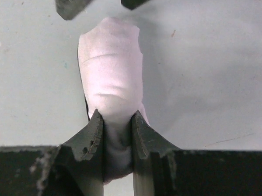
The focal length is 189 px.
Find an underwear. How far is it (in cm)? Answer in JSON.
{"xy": [112, 78], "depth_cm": 12.5}
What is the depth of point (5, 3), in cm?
14.4
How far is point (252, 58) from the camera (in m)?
0.198
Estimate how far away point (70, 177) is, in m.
0.036
